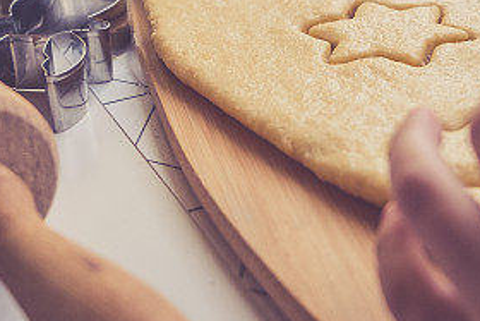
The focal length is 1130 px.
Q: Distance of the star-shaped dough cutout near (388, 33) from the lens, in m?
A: Relative to the camera, the star-shaped dough cutout near (388, 33) sits at a depth of 0.439m.
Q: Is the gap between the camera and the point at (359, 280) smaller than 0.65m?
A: Yes
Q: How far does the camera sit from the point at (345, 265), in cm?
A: In this image, the depth of the point at (345, 265) is roughly 34.7cm.
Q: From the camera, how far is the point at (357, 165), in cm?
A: In this image, the depth of the point at (357, 165) is roughly 36.8cm.
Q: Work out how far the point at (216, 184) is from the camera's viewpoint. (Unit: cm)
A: The estimated depth of the point at (216, 184) from the camera is 37.5cm.
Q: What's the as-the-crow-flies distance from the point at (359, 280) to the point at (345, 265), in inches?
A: The straight-line distance between the point at (359, 280) and the point at (345, 265) is 0.3in.
